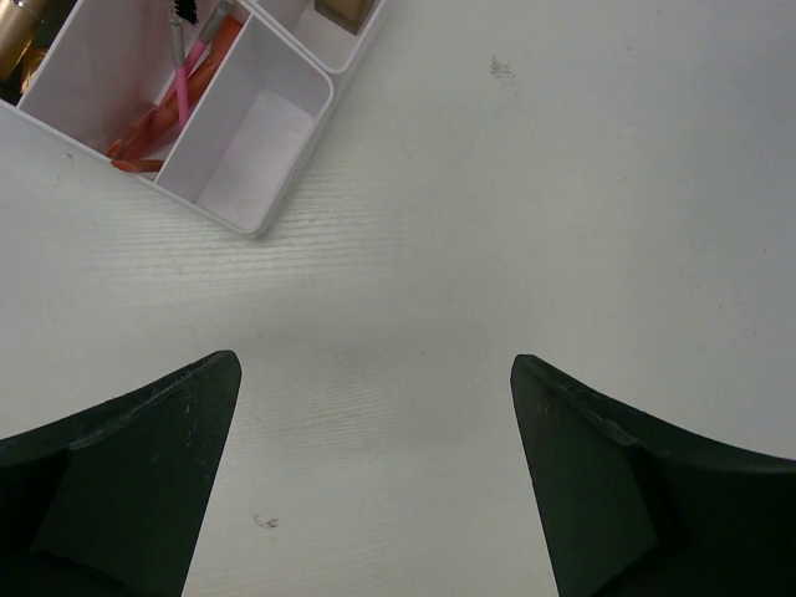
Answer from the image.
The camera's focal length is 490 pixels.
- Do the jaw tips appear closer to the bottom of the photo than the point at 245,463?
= no
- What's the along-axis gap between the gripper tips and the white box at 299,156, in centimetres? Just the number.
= 14.9
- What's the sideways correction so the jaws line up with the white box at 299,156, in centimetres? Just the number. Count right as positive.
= -4.7
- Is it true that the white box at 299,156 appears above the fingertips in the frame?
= yes
